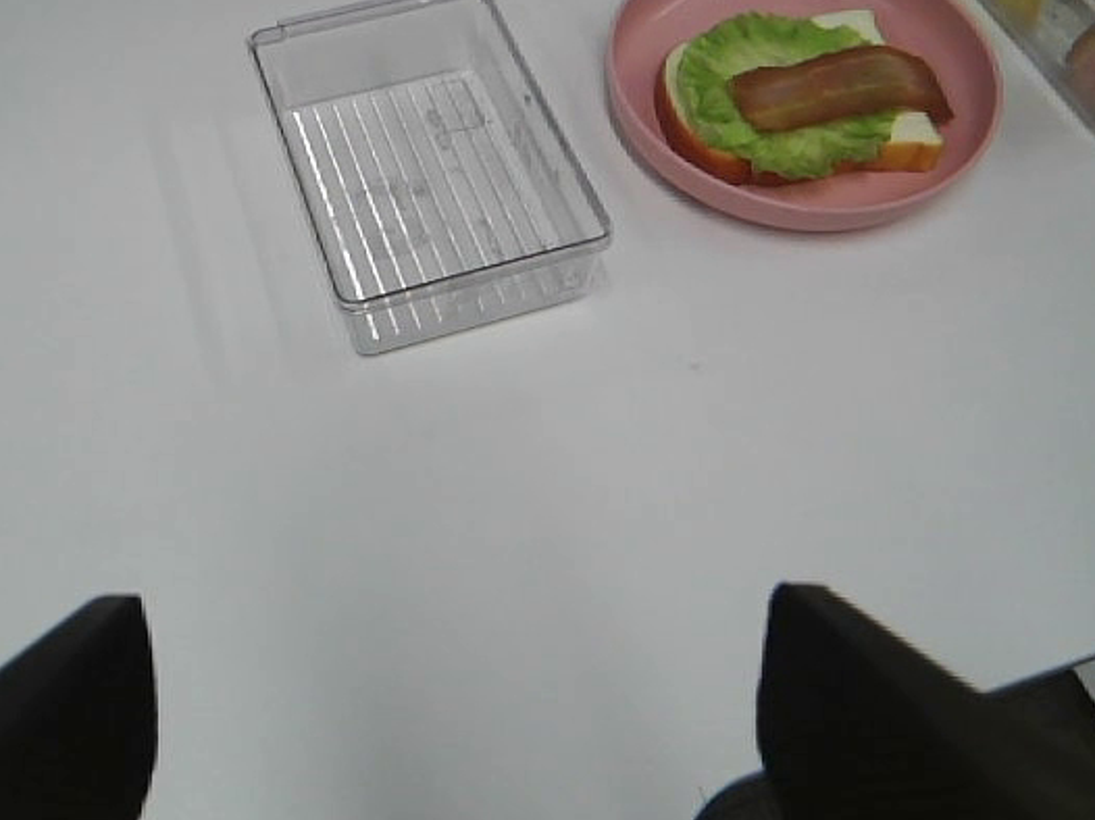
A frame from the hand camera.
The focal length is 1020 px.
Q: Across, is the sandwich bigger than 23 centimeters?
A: No.
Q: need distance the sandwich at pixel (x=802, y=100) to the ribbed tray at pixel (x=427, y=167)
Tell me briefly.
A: Straight-line distance, the sandwich to the ribbed tray: 19.8 centimeters.
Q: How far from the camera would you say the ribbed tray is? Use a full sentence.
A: Measured from the camera, the ribbed tray is 55.6 centimeters away.
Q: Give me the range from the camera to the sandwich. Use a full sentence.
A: Measured from the camera, the sandwich is 53.6 centimeters away.
